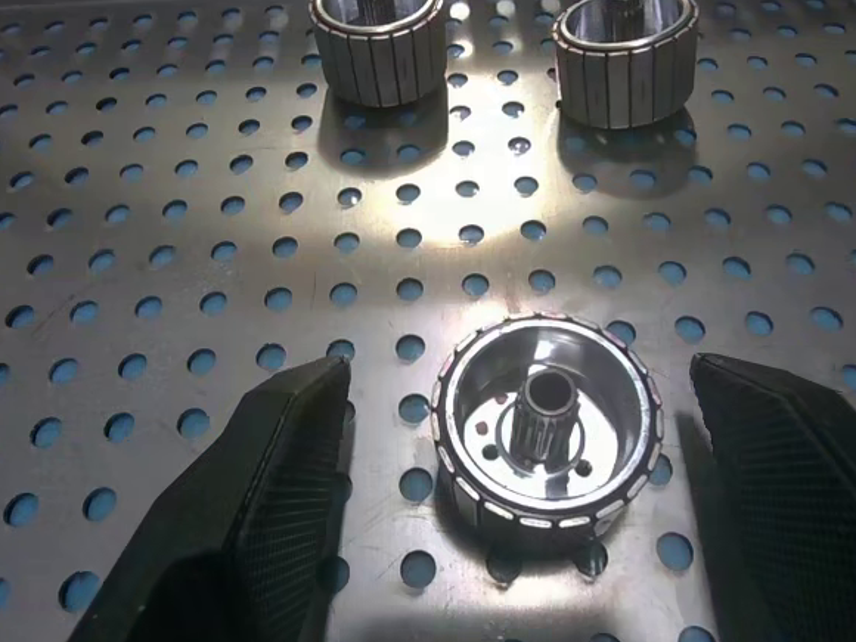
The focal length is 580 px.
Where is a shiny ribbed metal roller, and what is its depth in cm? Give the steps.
Pixel: (377, 18)
Edge pixels: (316, 40), (443, 33)
Size in the image = √((443 - 316)² + (40 - 33)²) = 127 px
Real size ≈ 3.4 cm
Depth = focal length × real size / size in the image = 580 × 3.4 / 127 = 15.5 cm
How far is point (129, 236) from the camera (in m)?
0.146
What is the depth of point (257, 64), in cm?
18.6
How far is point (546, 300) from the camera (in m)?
0.131
